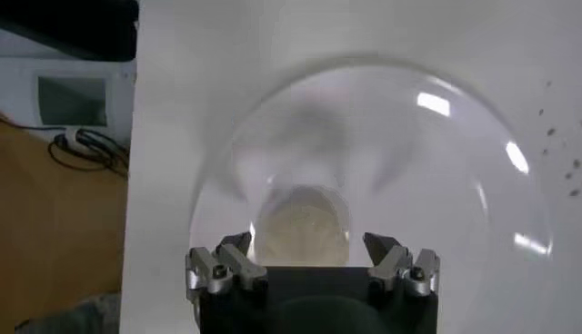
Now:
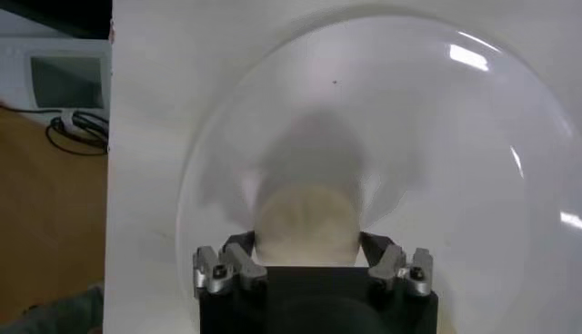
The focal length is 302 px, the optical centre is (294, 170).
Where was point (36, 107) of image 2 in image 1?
[41, 124]
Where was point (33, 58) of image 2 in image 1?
[40, 78]
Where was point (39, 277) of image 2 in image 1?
[33, 291]
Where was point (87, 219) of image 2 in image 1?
[84, 232]
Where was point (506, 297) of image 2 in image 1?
[475, 308]
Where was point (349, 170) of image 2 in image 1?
[337, 196]
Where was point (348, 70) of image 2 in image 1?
[337, 111]
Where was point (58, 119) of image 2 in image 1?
[62, 136]
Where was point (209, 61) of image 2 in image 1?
[217, 100]
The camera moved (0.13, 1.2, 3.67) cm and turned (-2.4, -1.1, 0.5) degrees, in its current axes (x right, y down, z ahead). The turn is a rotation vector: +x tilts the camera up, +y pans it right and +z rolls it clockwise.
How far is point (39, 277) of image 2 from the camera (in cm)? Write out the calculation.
Same point in image 1: (33, 291)
Lens distortion: small
Corrected for the turn = (33, 291) rotated by (2.4, 1.1, -0.5) degrees = (48, 277)
Disparity in x = 48 - 39 = 9 px, too small to triangulate
Estimated depth ≈ 104.7 cm
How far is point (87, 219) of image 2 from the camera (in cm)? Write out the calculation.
Same point in image 1: (84, 232)
Lens distortion: small
Corrected for the turn = (84, 232) rotated by (2.4, 1.1, -0.5) degrees = (95, 220)
Disparity in x = 95 - 87 = 8 px, too small to triangulate
Estimated depth ≈ 104.1 cm
